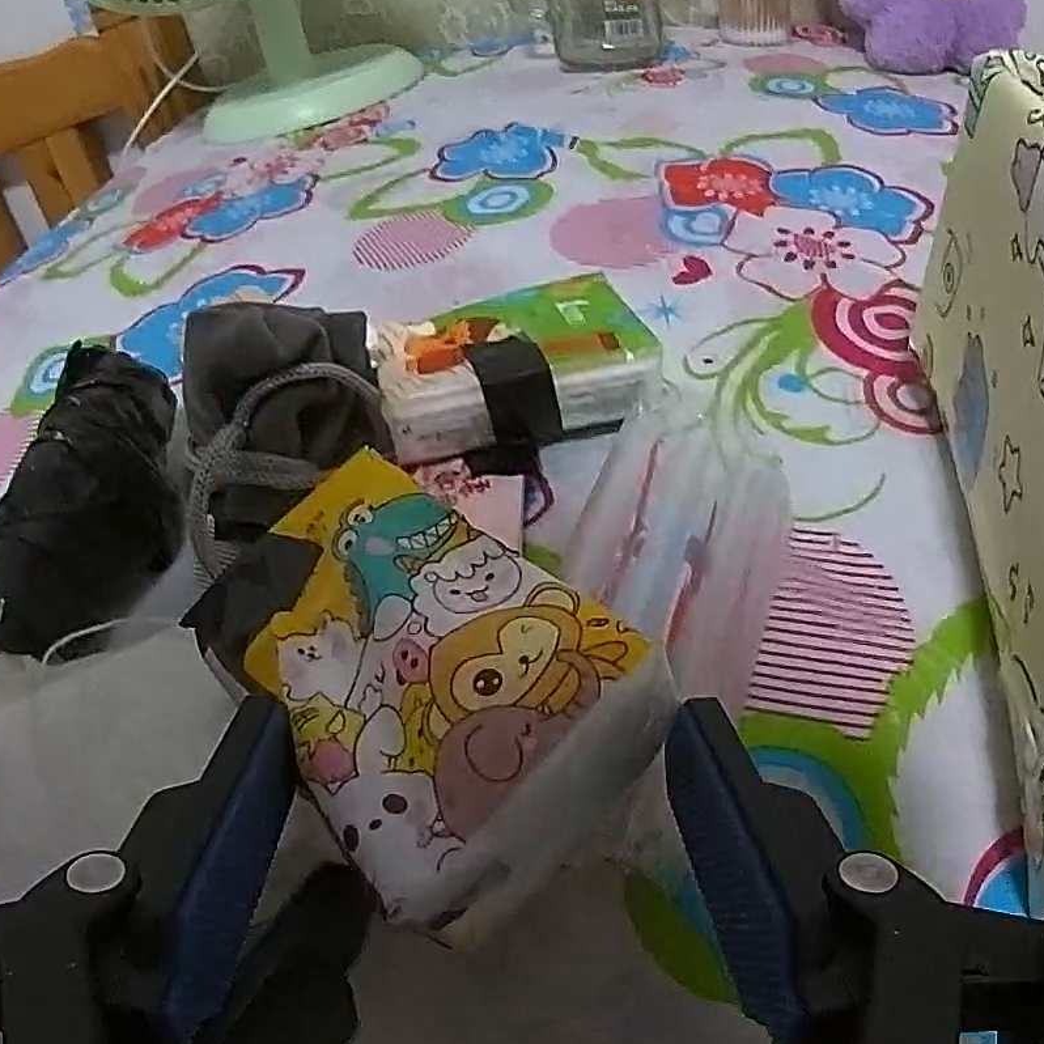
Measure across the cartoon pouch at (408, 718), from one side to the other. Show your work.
Actual span ≈ 4.6 cm
Edges: (332, 828), (521, 558)
Span in pixels = sqrt((521 - 332)^2 + (828 - 558)^2) = 330 px
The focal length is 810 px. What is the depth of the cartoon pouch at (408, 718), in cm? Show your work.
Distance = focal length * actual span / span in pixels = 810 * 4.6 / 330 = 11.3 cm
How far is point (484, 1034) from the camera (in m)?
0.116
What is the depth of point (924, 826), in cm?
12.5
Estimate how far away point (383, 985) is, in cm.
12.5
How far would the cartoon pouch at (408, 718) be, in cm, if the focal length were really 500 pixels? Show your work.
Distance = focal length * actual span / span in pixels = 500 * 4.6 / 330 = 7.0 cm
